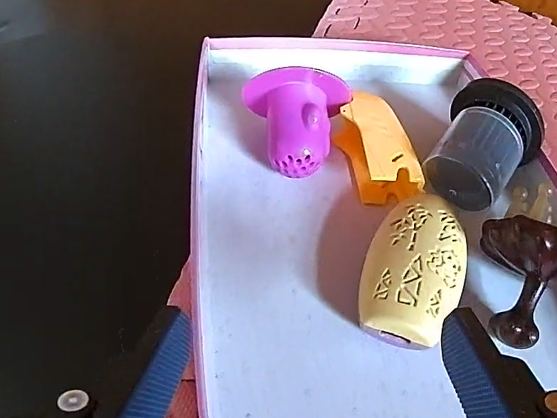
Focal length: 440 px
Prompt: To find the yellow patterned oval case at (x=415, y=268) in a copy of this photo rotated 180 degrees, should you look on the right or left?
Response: Left.

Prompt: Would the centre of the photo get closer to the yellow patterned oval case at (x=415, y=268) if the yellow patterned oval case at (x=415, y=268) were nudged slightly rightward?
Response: No.

